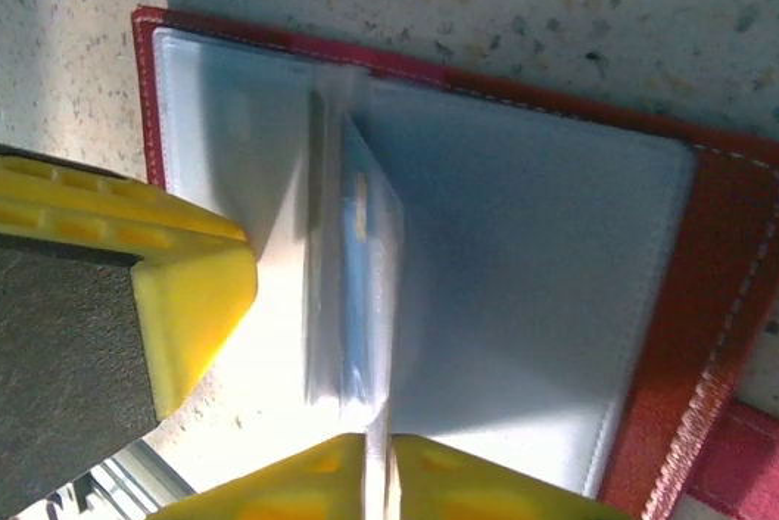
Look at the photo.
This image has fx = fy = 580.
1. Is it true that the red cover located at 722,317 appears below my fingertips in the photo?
no
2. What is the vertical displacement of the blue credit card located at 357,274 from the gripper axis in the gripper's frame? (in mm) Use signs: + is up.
10
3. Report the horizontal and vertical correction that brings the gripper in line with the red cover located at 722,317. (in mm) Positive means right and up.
(51, 25)
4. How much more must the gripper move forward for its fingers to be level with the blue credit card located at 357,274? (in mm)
45
